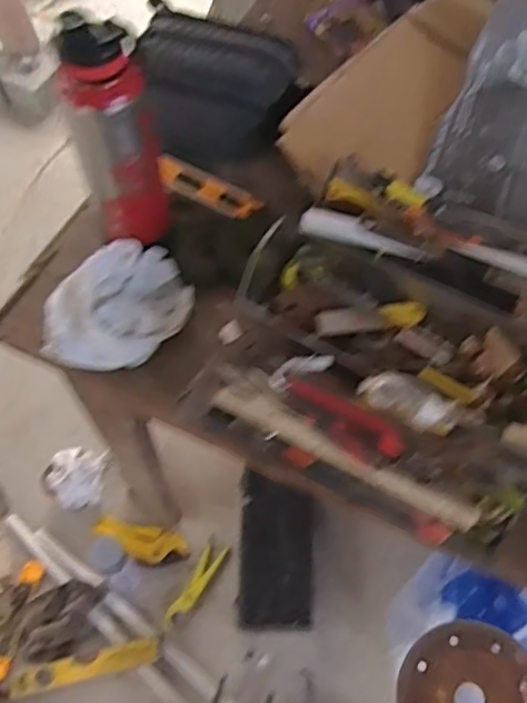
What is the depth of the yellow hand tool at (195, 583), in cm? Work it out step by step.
Opposite edges: (219, 545), (166, 632)
Real span parallel to the image plane ~ 22.6 cm
Span in pixels = sqrt((219 - 166)**2 + (632 - 545)**2) = 102 px
Focal length ~ 650 px
Distance = focal length * real span / span in pixels = 650 * 22.6 / 102 = 144.0 cm
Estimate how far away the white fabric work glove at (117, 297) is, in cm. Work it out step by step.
Opposite edges: (44, 305), (194, 305)
Real span parallel to the image plane ~ 17.4 cm
Span in pixels = 194 - 44 = 150 px
Distance = focal length * real span / span in pixels = 650 * 17.4 / 150 = 75.4 cm
